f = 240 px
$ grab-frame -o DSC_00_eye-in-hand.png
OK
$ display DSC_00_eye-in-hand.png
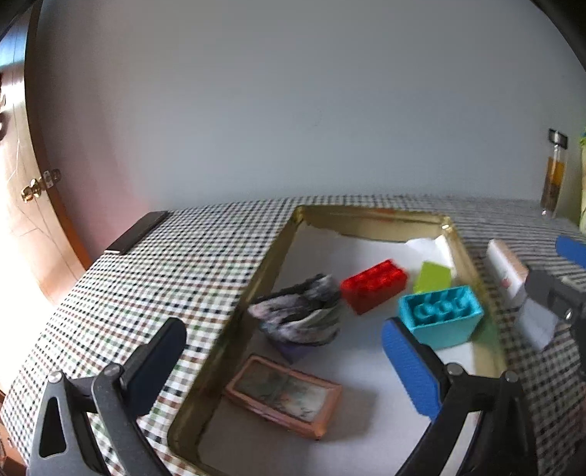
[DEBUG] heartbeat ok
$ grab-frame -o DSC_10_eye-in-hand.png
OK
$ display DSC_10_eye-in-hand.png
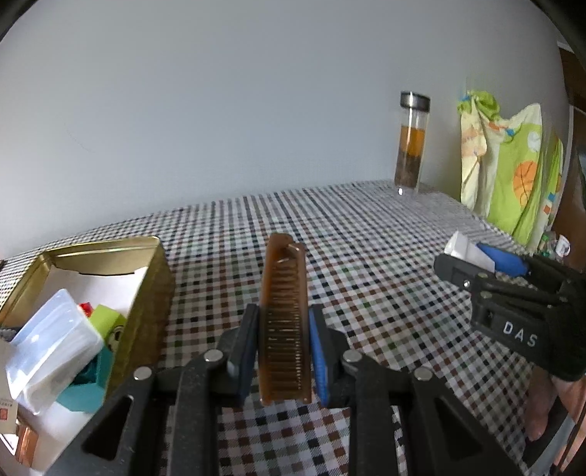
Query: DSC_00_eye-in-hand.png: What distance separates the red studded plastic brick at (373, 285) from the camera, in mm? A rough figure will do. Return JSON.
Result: {"estimate_mm": 195}
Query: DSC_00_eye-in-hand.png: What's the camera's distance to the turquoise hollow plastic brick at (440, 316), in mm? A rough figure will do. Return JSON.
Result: {"estimate_mm": 137}
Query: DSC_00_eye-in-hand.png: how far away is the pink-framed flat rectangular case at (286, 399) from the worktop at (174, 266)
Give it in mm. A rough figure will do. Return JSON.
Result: {"estimate_mm": 247}
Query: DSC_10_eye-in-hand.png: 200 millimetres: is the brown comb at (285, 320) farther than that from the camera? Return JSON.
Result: {"estimate": false}
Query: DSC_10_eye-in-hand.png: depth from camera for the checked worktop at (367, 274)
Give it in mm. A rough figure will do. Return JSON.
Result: {"estimate_mm": 235}
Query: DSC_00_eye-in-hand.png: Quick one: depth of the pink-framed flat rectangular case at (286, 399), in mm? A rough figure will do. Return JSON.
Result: {"estimate_mm": 119}
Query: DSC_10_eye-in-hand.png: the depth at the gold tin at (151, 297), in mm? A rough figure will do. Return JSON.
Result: {"estimate_mm": 154}
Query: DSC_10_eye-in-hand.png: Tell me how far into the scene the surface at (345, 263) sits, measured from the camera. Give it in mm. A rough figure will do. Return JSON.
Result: {"estimate_mm": 249}
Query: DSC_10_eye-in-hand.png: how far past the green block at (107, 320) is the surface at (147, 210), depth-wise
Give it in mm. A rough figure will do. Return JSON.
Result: {"estimate_mm": 237}
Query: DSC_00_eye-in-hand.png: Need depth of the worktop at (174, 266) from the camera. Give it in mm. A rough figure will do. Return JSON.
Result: {"estimate_mm": 297}
